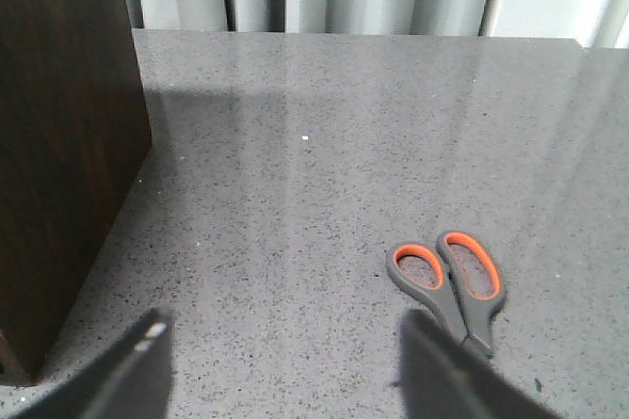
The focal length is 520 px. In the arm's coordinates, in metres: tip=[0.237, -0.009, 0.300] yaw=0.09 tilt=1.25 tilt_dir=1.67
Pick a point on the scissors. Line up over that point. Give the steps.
Scissors: pixel (464, 311)
Spot straight below the gripper: below the image
Gap right in the image ≈ 0.105 m
Gap up in the image ≈ 0.146 m
Image right, in the arm's axes = (cos(yaw), sin(yaw)) = (cos(0.09), sin(0.09)) = (0.996, 0.090)
Image up, in the arm's axes = (-sin(yaw), cos(yaw)) = (-0.090, 0.996)
Move = gap right * image right + gap up * image up = 0.105 * (0.996, 0.090) + 0.146 * (-0.090, 0.996) = (0.091, 0.155) m
New position = tip + move = (0.237, -0.009) + (0.091, 0.155) = (0.328, 0.146) m
Length of the move = sqrt(0.091^2 + 0.155^2) = 0.180 m
Lined up before moving (within 0.02 m)? 0.180 >= 0.02, so no
